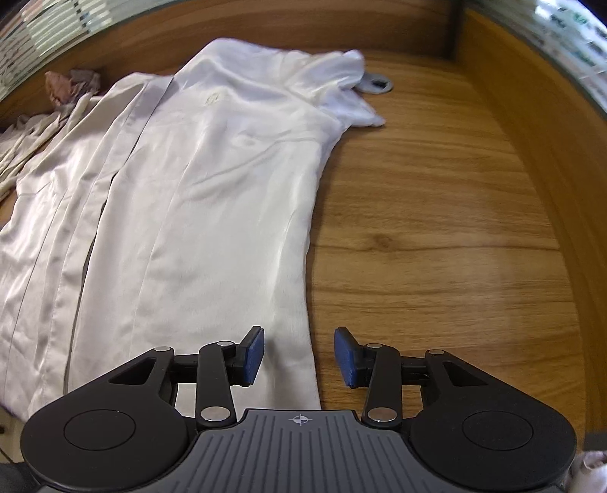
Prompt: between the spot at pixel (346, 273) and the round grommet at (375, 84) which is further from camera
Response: round grommet at (375, 84)

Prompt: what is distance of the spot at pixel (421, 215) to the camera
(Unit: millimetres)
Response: 213

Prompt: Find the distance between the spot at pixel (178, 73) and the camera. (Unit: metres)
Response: 0.32

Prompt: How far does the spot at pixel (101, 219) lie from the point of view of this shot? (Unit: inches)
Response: 9

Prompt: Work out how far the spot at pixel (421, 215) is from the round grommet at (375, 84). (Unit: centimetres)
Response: 21

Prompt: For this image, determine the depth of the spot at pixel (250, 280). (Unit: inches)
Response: 8

